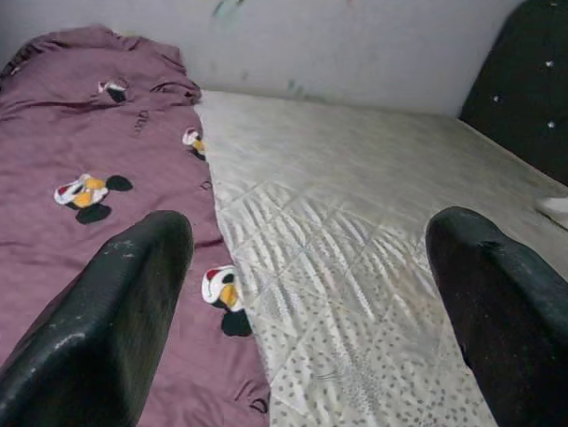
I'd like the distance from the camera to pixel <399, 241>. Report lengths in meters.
0.807
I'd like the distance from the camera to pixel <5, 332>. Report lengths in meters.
0.446
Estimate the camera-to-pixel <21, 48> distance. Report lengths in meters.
1.053
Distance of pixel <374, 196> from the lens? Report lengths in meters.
0.942
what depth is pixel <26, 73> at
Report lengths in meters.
0.941
